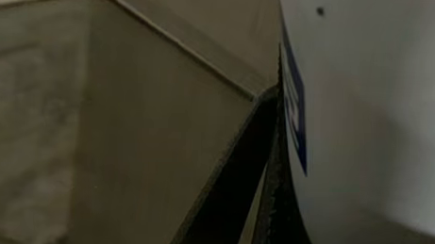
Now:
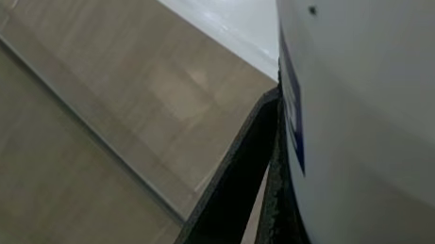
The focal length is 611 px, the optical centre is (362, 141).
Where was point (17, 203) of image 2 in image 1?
hidden
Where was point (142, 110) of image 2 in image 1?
hidden
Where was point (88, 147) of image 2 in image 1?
hidden
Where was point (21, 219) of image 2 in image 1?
hidden
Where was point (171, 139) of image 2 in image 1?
hidden
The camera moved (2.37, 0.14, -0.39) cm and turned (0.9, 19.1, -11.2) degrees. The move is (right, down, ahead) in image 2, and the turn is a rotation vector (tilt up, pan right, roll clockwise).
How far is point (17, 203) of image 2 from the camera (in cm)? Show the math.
Match in image 1: hidden, so can't triangulate
Depth by eye ≈ 75.6 cm
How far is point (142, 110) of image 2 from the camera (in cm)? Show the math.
Match in image 1: hidden, so can't triangulate
Depth by eye ≈ 68.6 cm
